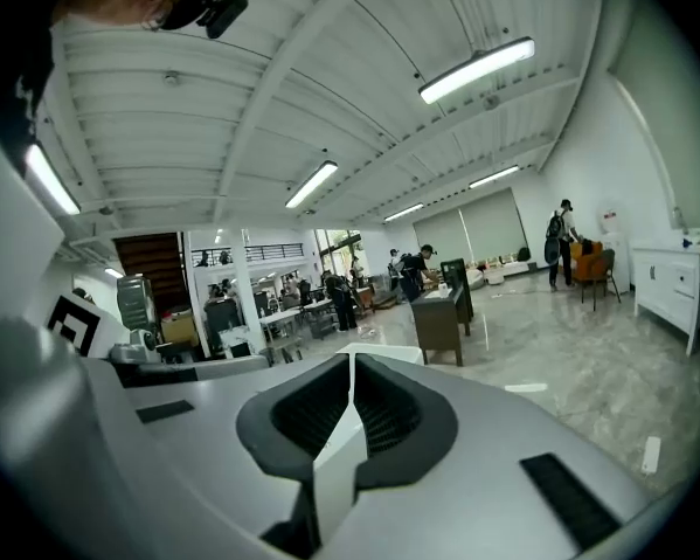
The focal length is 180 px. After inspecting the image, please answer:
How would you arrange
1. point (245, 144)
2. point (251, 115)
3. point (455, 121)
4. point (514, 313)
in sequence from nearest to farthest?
1. point (251, 115)
2. point (245, 144)
3. point (455, 121)
4. point (514, 313)

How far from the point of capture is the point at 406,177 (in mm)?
3269

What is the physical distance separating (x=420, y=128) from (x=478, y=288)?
446.4 cm

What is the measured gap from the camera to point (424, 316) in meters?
1.818

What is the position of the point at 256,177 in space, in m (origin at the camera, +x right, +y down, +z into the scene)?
(-1.428, -1.540, 2.265)

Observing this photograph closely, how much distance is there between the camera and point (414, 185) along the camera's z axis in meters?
3.710

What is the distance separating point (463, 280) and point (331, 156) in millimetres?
2857

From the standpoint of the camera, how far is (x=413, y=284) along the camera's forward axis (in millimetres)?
3053

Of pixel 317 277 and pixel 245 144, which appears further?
pixel 317 277

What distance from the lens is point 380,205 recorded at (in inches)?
179.55

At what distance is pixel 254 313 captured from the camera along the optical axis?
3149 mm

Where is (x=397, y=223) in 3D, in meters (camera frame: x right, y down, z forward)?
(1.352, -1.574, 4.751)

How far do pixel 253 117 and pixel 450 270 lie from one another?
324.7cm

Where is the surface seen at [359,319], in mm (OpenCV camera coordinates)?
(253, 1086, 4793)

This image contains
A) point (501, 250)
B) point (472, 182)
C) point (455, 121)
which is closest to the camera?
point (455, 121)

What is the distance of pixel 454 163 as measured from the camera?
2864mm

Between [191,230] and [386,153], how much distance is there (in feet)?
12.118

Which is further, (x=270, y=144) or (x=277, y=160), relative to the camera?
(x=277, y=160)

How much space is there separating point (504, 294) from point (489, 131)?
329.1 cm

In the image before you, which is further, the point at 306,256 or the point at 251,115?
the point at 306,256

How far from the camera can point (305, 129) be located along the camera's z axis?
161.7 cm

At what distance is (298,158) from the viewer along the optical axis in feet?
6.944

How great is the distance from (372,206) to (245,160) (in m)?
3.312
